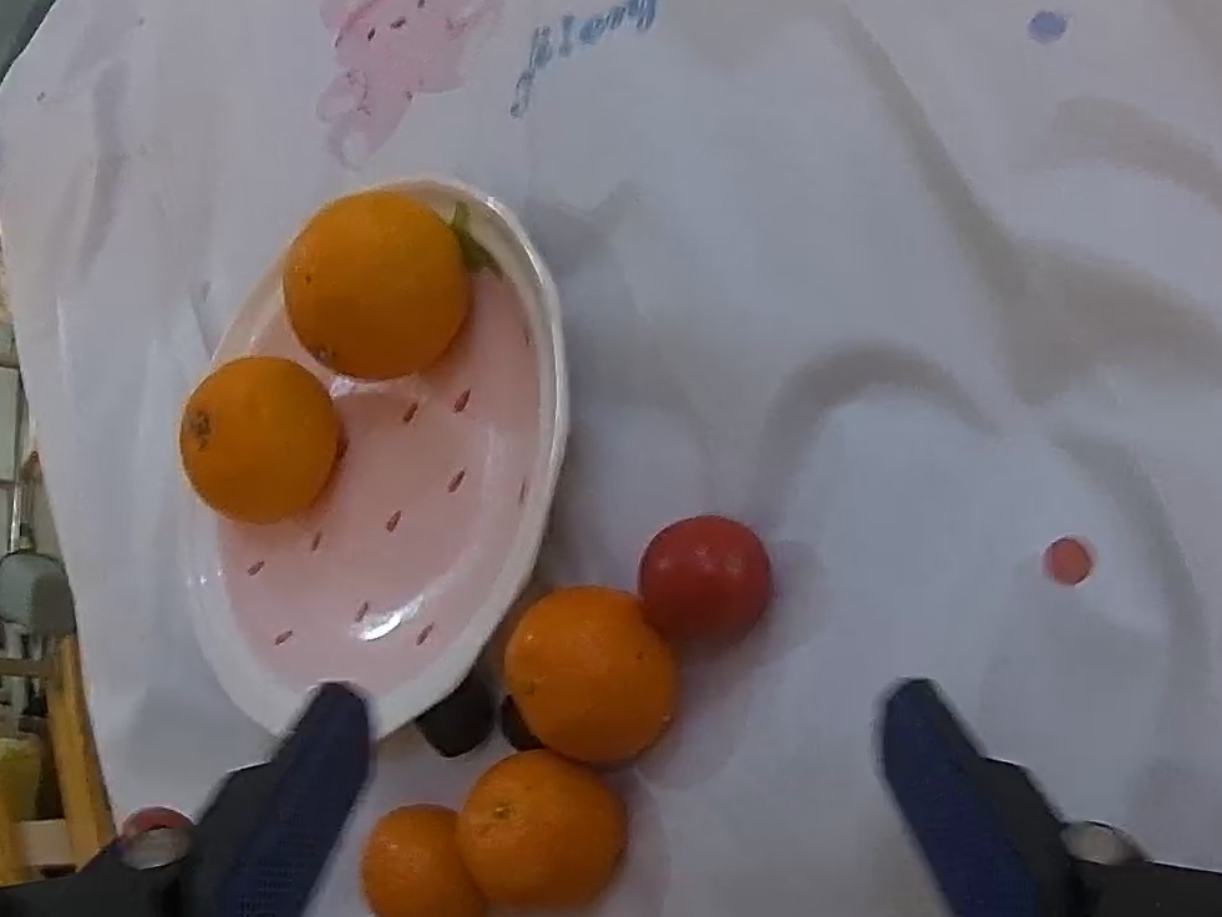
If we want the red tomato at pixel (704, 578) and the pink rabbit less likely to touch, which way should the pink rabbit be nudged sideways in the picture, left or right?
left
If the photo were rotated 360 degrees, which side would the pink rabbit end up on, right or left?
left
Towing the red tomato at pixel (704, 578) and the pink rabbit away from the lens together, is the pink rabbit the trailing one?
no
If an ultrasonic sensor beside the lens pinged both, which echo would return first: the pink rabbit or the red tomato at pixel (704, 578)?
the red tomato
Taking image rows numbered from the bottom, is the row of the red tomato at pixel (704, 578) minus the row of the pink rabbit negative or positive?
negative
